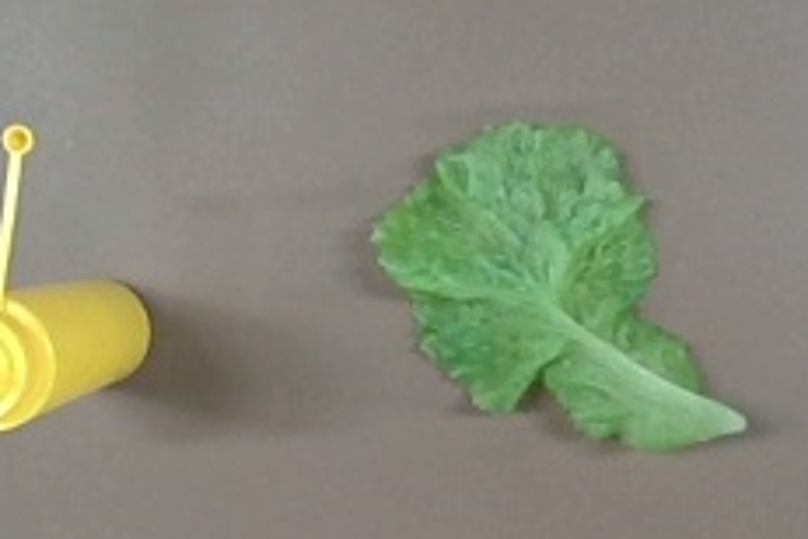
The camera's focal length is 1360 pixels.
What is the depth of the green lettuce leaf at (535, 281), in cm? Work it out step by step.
Real span ≈ 14.0 cm
Edges: (467, 145), (613, 436)
Span in the image = √((613 - 467)² + (436 - 145)²) = 326 px
Depth = focal length × real span / span in the image = 1360 × 14.0 / 326 = 58.4 cm
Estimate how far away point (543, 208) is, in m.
0.58
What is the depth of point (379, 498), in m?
0.61
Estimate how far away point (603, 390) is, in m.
0.58
